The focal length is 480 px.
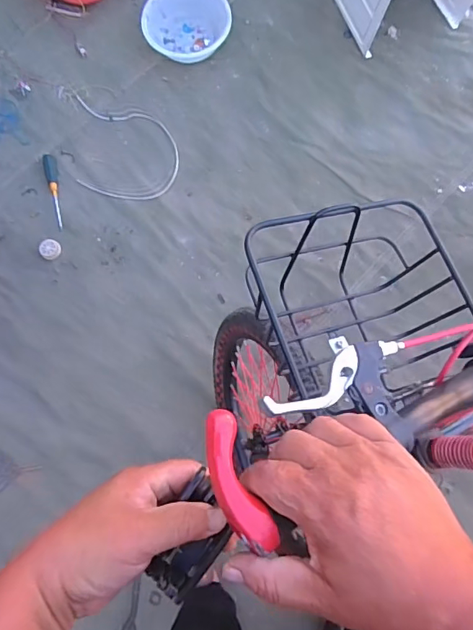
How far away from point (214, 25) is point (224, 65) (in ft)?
0.360

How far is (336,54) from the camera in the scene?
134.0 centimetres

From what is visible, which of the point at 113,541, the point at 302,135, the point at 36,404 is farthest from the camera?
the point at 302,135

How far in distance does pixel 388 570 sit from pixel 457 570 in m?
0.037

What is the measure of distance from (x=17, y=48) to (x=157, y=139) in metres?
0.452

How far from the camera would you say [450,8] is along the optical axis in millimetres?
1362

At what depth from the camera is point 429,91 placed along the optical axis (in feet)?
4.330

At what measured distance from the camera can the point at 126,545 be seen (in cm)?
30.4

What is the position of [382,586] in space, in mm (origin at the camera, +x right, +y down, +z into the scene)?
(72, 133, 237)

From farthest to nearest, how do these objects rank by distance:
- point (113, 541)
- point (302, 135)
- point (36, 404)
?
point (302, 135), point (36, 404), point (113, 541)

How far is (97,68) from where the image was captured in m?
1.316

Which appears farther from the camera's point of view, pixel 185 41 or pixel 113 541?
pixel 185 41

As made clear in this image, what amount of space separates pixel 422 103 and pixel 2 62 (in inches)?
44.85

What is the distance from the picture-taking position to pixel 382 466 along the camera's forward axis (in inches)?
10.84

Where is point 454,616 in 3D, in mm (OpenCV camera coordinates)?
(104, 145, 231)

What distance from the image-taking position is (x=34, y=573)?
0.980ft

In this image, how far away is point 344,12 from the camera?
4.452ft

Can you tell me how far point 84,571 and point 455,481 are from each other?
1.038 m

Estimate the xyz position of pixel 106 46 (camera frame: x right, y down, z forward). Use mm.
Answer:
(-356, -740, 1328)

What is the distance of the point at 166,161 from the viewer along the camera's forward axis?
4.220 feet

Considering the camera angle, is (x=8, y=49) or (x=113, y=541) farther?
(x=8, y=49)

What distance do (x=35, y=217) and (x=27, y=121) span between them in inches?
10.82

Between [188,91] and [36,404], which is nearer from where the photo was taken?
[36,404]
